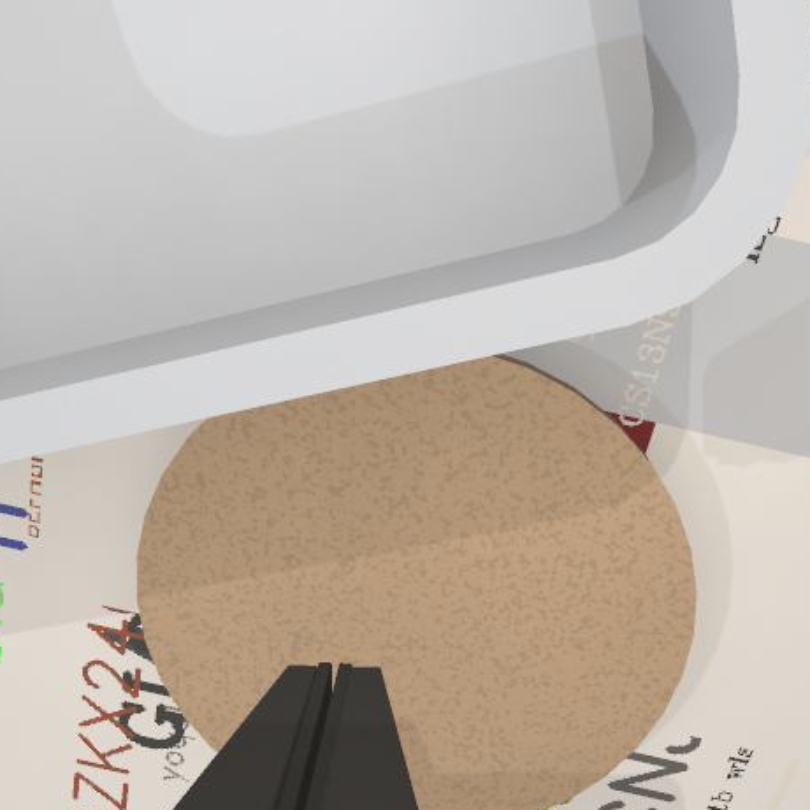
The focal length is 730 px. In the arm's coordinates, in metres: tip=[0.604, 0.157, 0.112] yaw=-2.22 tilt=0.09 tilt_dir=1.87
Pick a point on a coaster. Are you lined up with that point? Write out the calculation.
Coaster: pixel (429, 577)
Spot straight below the gripper: (367, 598)
Gap right in the image: about 0.011 m
Gap up in the image: about 0.005 m
Image right, in the arm's axes = (cos(yaw), sin(yaw)) = (cos(-2.22), sin(-2.22)) = (-0.605, -0.797)
Image up, in the arm's axes = (-sin(yaw), cos(yaw)) = (0.797, -0.605)
Move = gap right * image right + gap up * image up = 0.011 * (-0.605, -0.797) + 0.005 * (0.797, -0.605) = (-0.003, -0.012) m
Goal = tip + move = (0.604, 0.157) + (-0.003, -0.012) = (0.601, 0.145) m
Distance to move = sqrt((-0.003)^2 + (-0.012)^2) = 0.012 m
Lined up (within 0.02 m)? 0.012 < 0.02, so yes
